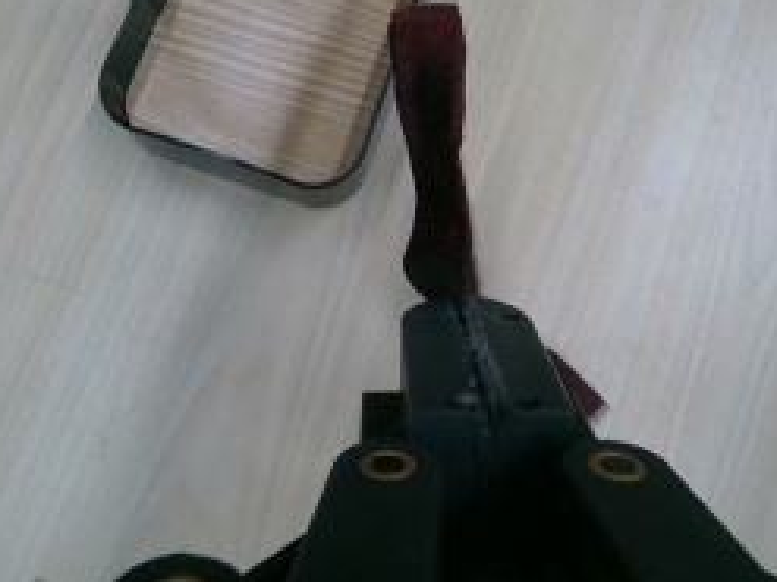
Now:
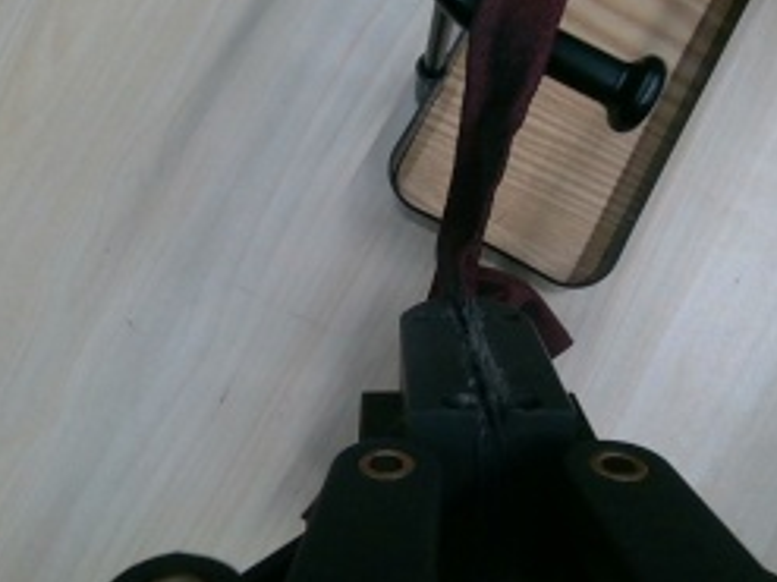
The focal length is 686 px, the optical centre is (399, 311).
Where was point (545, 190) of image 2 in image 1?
[293, 96]
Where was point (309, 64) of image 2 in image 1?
[23, 3]
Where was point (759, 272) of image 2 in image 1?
[545, 154]
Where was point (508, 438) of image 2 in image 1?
on the gripper
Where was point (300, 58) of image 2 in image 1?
out of view
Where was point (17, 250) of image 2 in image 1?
out of view
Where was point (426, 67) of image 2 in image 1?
out of view
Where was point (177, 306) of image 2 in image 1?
out of view
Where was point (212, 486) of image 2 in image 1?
out of view
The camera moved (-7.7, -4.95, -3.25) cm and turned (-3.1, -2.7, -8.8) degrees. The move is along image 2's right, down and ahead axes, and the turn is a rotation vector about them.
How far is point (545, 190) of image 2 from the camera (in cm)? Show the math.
In image 1: (293, 96)
Lens distortion: small
Corrected for the turn = (293, 96) rotated by (3.1, 2.7, 8.8) degrees = (361, 44)
Disparity in x = 361 − 545 = -184 px
Pixels from centre = 361 − 399 = -38 px
Depth = (focal length × move right − pixels from centre × move ahead) / disparity = (686 × (-7.7) − (-38) × (-3.25)) / (-184) = (-5282.2 − 123.5) / (-184) = -5405.7 / (-184) = 29.4 cm
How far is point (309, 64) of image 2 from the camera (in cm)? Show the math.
In image 1: (23, 3)
Lens distortion: small
Corrected for the turn = (23, 3) rotated by (3.1, 2.7, 8.8) degrees = (108, -87)
Disparity in x = 108 − 309 = -201 px
Pixels from centre = 108 − 399 = -291 px
Depth = (focal length × move right − pixels from centre × move ahead) / disparity = (686 × (-7.7) − (-291) × (-3.25)) / (-201) = (-5282.2 − 945.75) / (-201) = -6227.95 / (-201) = 31.0 cm
